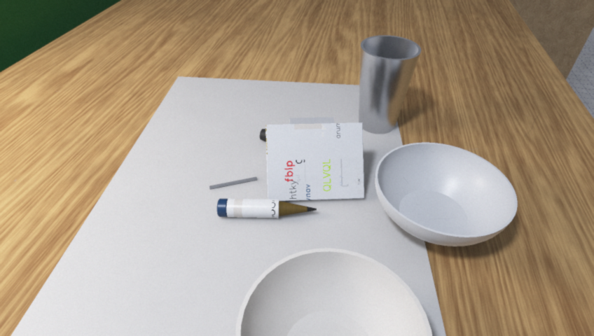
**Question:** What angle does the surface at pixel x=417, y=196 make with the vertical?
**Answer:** 90 degrees

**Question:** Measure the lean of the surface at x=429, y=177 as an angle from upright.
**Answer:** 47 degrees

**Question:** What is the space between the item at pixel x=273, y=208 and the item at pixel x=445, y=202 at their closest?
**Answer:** 58 mm

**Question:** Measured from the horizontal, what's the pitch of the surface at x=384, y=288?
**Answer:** 66 degrees

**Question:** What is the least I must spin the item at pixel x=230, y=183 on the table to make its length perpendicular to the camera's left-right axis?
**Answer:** 72 degrees

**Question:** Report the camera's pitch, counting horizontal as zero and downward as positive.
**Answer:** 41 degrees

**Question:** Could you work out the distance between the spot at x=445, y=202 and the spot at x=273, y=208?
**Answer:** 167 mm

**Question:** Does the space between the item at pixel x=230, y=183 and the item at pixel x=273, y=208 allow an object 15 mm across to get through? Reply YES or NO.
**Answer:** YES

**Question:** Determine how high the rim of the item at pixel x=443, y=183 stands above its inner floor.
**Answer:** 39 mm

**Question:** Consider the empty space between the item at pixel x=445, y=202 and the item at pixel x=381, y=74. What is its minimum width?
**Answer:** 72 mm

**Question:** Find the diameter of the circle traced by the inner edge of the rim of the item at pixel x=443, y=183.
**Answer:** 115 mm

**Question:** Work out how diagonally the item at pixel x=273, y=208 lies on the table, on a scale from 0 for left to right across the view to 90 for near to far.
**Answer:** 1 degree

